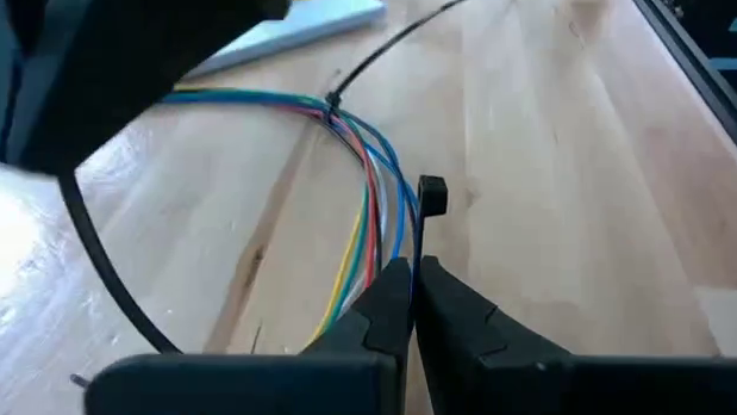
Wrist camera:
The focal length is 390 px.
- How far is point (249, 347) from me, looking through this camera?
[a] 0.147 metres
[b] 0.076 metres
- a
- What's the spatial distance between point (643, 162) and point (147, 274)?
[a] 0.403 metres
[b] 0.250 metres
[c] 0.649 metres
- b
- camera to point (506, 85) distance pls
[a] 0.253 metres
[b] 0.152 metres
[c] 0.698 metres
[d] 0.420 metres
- a
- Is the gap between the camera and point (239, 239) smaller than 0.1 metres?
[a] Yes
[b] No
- b
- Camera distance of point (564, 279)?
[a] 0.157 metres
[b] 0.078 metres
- a
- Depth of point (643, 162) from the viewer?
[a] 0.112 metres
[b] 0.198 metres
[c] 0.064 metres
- b
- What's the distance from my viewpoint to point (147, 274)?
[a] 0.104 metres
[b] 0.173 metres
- b
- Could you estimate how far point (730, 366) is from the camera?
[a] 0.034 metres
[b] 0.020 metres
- a
